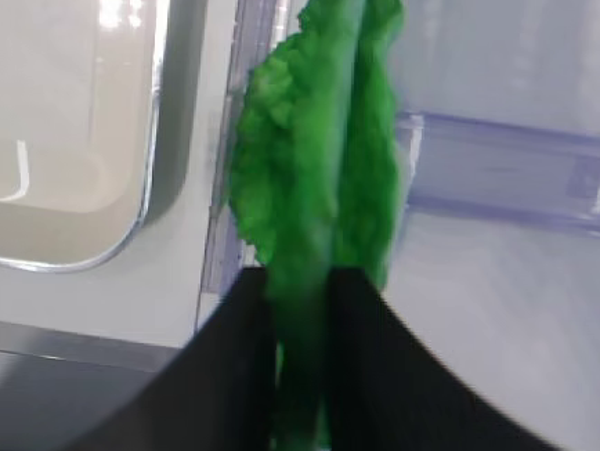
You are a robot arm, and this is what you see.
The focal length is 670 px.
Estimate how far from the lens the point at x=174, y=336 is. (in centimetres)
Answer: It's 25.6 cm away.
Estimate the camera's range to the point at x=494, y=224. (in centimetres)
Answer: About 23.7 cm.
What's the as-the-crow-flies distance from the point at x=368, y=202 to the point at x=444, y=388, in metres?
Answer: Around 0.057 m.
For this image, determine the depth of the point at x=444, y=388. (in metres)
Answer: 0.081 m from the camera.
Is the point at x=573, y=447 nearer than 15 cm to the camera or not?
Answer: no
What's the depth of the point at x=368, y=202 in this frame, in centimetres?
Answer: 13.2 cm, roughly.
